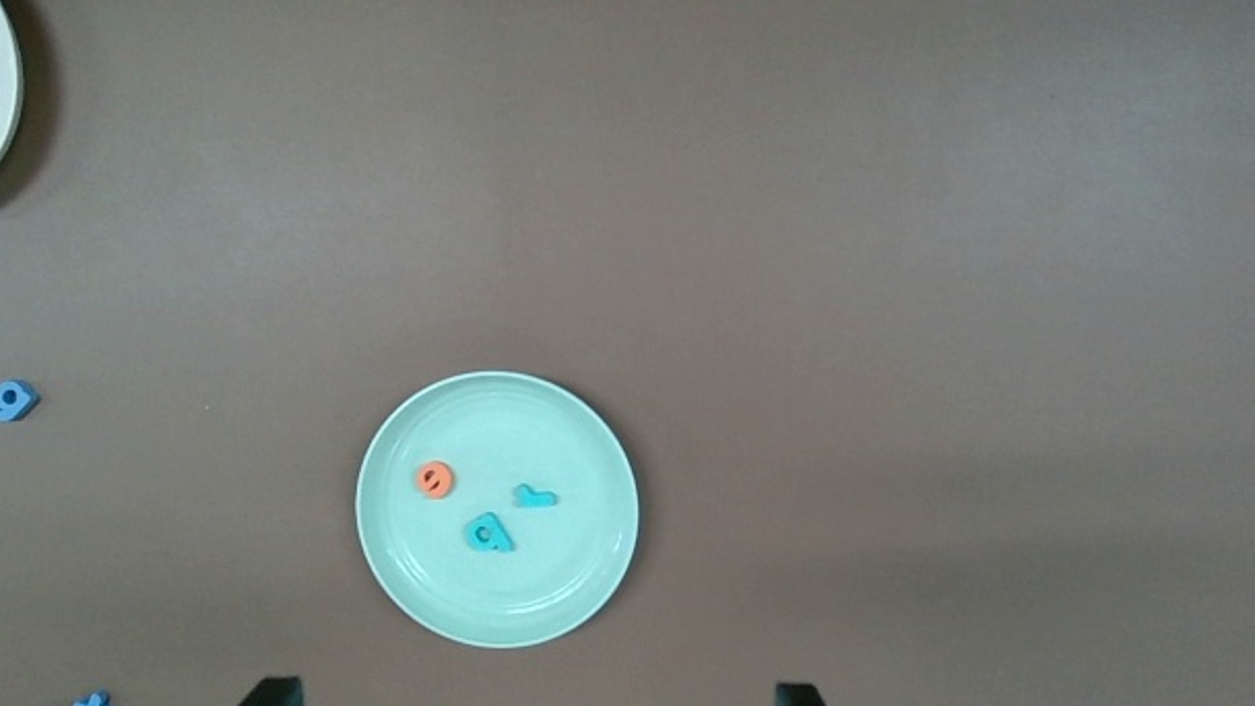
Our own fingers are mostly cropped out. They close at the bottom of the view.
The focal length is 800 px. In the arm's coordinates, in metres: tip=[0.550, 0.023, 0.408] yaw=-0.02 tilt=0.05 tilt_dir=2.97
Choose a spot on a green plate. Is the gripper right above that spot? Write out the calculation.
Green plate: at (508, 428)
Going straight down, the gripper lands at: (607, 435)
Offset right in the picture: about -0.070 m
Offset up in the picture: about 0.003 m
Picture right, in the arm's axes = (cos(yaw), sin(yaw)) = (cos(-0.02), sin(-0.02)) = (1.000, -0.020)
Picture up, in the arm's axes = (-sin(yaw), cos(yaw)) = (0.020, 1.000)
Move = offset right * picture right + offset up * picture up = -0.070 * (1.000, -0.020) + 0.003 * (0.020, 1.000) = (-0.070, 0.004) m
New position = tip + move = (0.550, 0.023) + (-0.070, 0.004) = (0.480, 0.027) m
Distance to move = sqrt((-0.070)^2 + 0.004^2) = 0.070 m
Lined up (within 0.02 m)? 0.070 >= 0.02, so no
